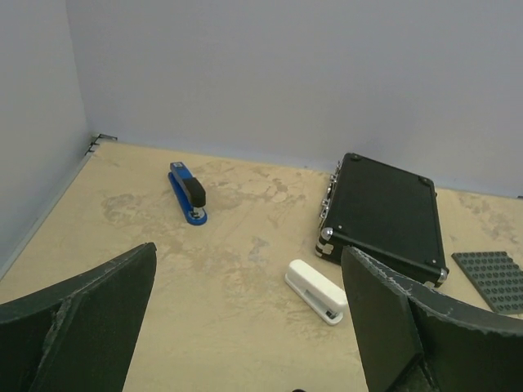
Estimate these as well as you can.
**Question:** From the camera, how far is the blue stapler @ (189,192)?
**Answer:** about 536 millimeters

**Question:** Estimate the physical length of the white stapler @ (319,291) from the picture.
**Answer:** about 103 millimeters

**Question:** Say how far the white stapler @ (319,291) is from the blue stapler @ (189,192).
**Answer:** about 263 millimeters

